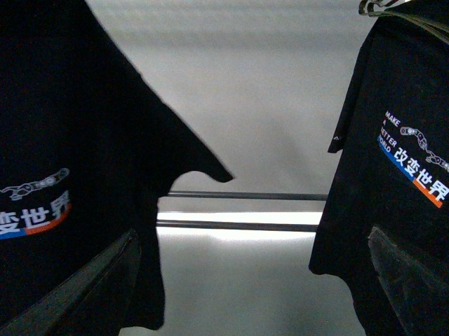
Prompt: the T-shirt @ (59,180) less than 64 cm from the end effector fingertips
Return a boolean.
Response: True

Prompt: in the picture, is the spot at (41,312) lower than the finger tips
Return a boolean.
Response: True

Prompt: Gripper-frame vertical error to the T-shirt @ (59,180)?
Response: Down: 11.2 cm

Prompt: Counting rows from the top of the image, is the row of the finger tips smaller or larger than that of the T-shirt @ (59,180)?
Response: Larger

